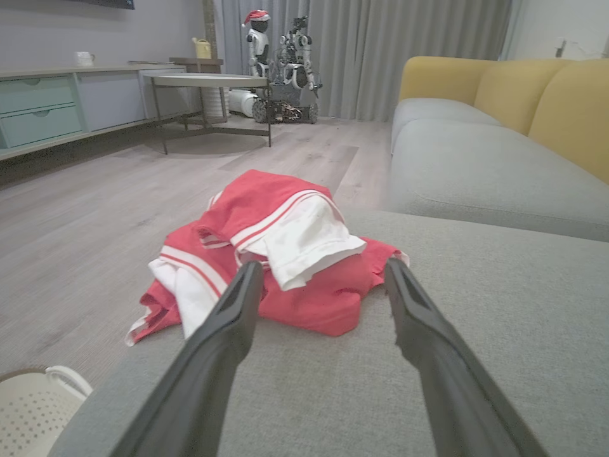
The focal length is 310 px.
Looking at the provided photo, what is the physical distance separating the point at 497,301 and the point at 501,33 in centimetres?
376.4

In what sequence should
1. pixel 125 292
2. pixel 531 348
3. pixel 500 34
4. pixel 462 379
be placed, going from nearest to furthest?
pixel 462 379, pixel 531 348, pixel 125 292, pixel 500 34

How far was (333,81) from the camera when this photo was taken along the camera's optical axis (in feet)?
11.751

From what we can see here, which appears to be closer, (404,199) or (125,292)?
(404,199)

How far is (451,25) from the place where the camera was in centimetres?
304.9

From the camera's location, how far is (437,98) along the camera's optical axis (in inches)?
96.72

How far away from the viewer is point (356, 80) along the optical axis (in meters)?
3.515

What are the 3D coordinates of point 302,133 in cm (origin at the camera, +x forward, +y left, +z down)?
(282.0, 1.6, -84.9)

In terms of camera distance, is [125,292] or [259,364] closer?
[259,364]

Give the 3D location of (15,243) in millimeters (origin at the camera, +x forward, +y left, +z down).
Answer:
(1067, 985, 51)

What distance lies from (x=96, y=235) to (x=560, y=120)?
5.902 feet

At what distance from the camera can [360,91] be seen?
3.554 meters

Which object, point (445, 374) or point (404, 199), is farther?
point (404, 199)

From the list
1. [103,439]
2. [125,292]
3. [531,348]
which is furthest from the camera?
[125,292]

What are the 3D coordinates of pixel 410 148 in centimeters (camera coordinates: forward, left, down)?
(101.0, -34.9, -26.2)

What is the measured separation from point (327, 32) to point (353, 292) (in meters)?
3.802

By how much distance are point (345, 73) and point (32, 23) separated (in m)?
2.711

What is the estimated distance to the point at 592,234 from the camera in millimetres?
571

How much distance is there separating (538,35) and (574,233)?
2.416 meters

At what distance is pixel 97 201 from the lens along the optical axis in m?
1.395

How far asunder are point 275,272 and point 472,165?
0.737m

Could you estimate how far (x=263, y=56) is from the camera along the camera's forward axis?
3377 millimetres

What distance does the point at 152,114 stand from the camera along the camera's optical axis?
90.98 inches
